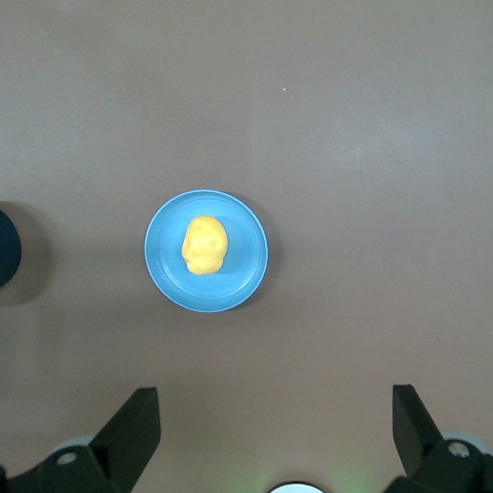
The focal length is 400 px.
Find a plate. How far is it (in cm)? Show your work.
Location: (219, 292)
Edges: (145, 251), (267, 251)
Size in the image = 267 − 145 = 122 px
True size ≈ 19.6 cm
Depth = focal length × true size / size in the image = 400 × 19.6 / 122 = 64.3 cm
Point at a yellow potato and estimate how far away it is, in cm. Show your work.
Location: (204, 245)
Edges: (196, 273), (213, 218)
Size in the image = √((213 − 196)² + (273 − 218)²) = 58 px
True size ≈ 8.8 cm
Depth = focal length × true size / size in the image = 400 × 8.8 / 58 = 60.7 cm
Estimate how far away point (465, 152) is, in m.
0.618
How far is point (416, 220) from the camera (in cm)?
63.5
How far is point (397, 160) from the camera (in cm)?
62.3
